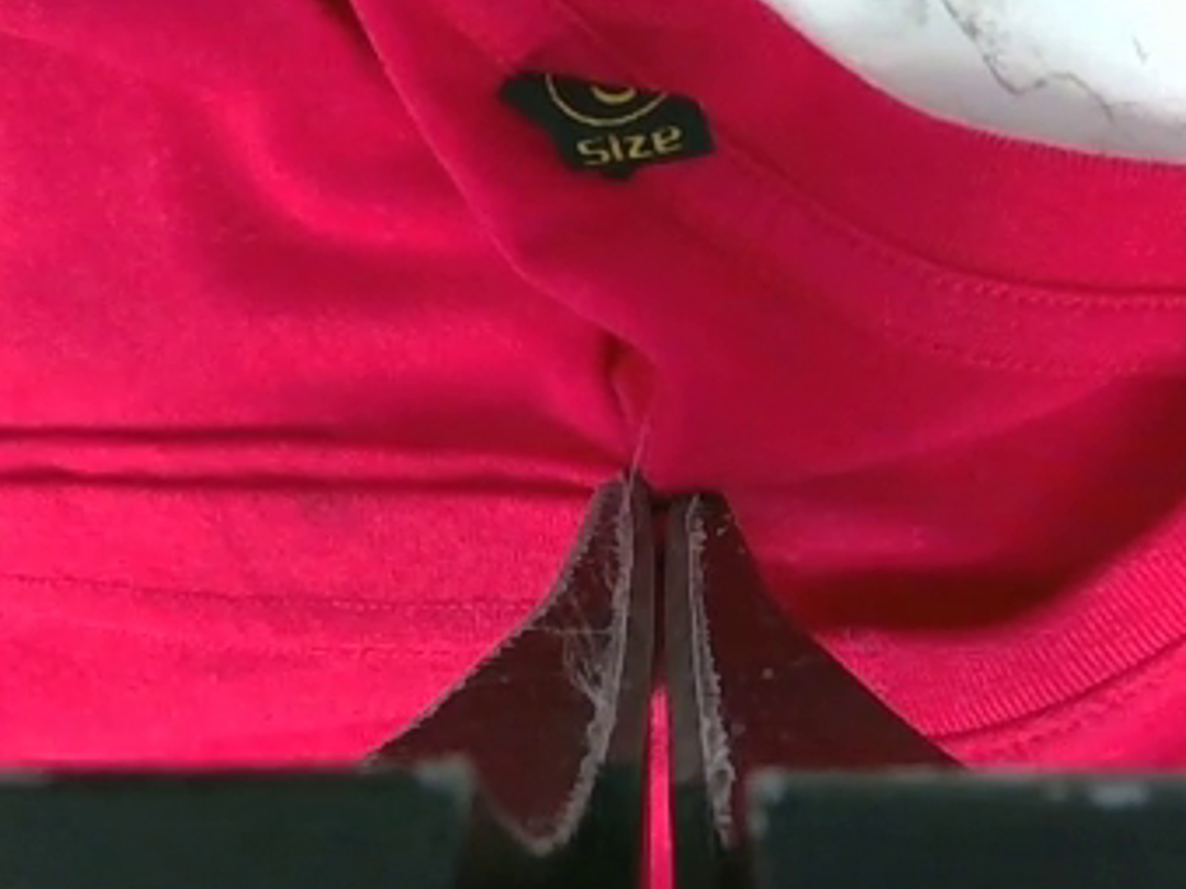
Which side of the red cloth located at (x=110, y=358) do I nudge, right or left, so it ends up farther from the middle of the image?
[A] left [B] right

B

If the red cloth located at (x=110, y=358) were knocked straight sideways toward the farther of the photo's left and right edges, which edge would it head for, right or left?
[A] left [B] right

B

